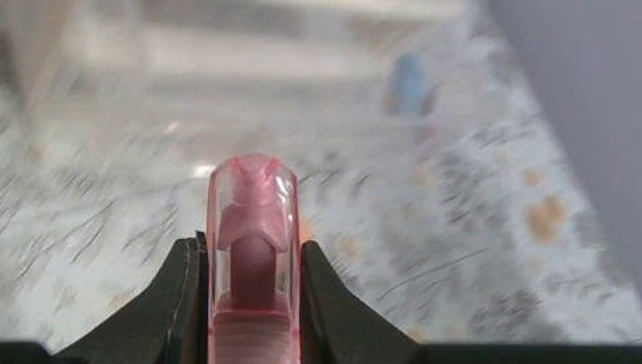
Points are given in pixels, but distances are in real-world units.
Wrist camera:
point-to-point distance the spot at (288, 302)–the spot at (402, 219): 34.8 cm
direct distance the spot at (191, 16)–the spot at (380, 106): 25.3 cm
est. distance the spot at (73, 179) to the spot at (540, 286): 41.0 cm
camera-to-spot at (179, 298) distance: 9.9 cm
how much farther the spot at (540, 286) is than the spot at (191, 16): 24.6 cm
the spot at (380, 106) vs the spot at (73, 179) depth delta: 20.3 cm
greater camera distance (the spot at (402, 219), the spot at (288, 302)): the spot at (402, 219)
